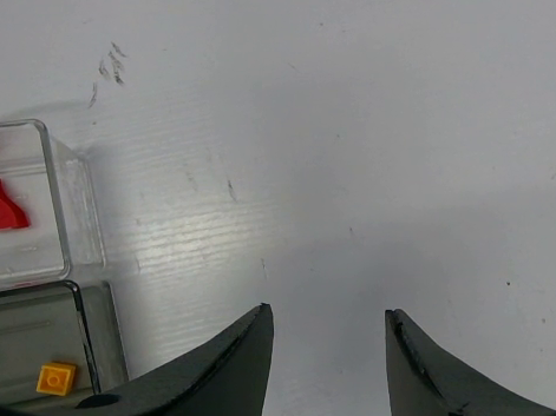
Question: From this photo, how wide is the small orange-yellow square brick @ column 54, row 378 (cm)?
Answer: 2.1 cm.

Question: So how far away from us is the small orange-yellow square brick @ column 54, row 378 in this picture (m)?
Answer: 0.275 m.

